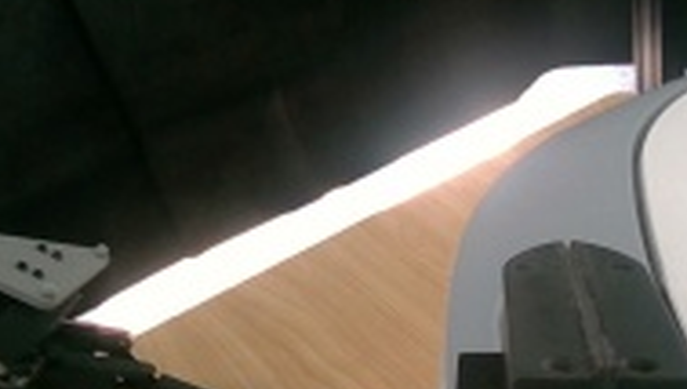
Compare the surface at <12, 379> with the surface at <89, 198>: which one is closer to the camera?
=> Of the surface at <12, 379> and the surface at <89, 198>, the camera is closer to the surface at <12, 379>.
Is the surface at <645, 19> nearer to the camera than the surface at <161, 1>, or the other way round?
=> Between the surface at <161, 1> and the surface at <645, 19>, the one that comes first in depth is the surface at <161, 1>.
Depth of the surface at <121, 252> from the viewer? Use centimetres.
=> The depth at the surface at <121, 252> is 144 cm.
